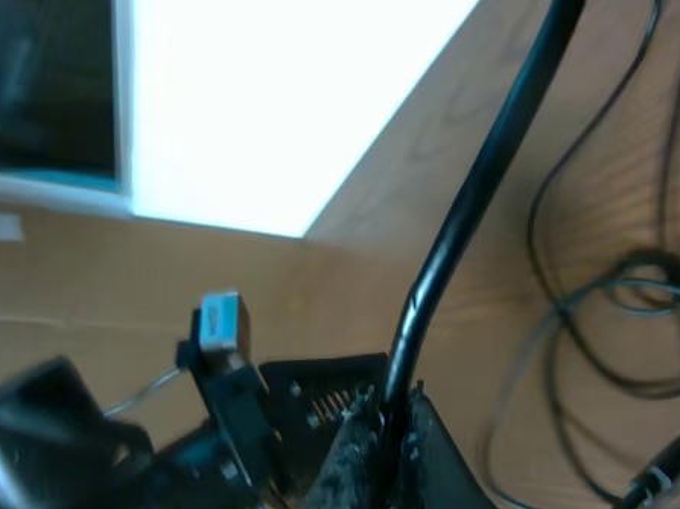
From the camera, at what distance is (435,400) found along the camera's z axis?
0.51m

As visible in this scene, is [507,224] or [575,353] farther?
[507,224]

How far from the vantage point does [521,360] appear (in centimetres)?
39.7

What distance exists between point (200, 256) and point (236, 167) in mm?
232

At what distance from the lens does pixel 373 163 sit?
75.0 centimetres

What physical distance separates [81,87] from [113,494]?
2.397ft

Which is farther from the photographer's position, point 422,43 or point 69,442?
point 422,43

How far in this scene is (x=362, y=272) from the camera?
73.0cm

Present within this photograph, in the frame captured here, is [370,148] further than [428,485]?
Yes

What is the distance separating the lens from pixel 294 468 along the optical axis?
242 millimetres

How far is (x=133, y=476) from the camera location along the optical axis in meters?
0.24

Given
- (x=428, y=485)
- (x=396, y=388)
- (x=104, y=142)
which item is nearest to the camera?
(x=428, y=485)

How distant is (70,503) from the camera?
226mm

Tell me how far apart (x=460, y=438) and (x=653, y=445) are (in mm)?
200

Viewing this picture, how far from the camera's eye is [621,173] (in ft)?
1.09

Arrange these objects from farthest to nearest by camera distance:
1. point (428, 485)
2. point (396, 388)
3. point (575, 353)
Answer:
1. point (575, 353)
2. point (396, 388)
3. point (428, 485)

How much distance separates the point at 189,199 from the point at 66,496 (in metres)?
0.77

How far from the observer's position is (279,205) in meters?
0.96

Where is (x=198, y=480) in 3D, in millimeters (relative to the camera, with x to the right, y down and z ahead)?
(-68, 110, 242)

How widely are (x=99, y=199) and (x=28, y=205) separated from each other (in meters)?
0.12

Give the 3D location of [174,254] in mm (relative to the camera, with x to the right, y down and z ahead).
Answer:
(-317, 0, 974)

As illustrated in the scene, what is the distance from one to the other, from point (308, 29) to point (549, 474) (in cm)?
52.4

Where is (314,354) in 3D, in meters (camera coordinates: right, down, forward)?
(-0.044, 0.177, 0.875)
